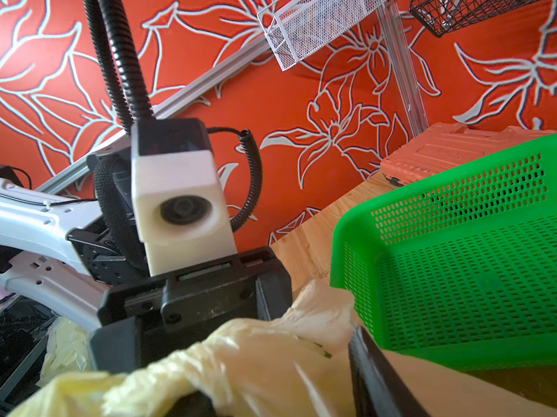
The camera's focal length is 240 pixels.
Sideways distance, fingertips to the green perforated basket at [487, 264], in cm? -> 27.0 centimeters right
How far from the camera would you say the green perforated basket at [487, 264] is, in cm? -> 33.5 centimeters
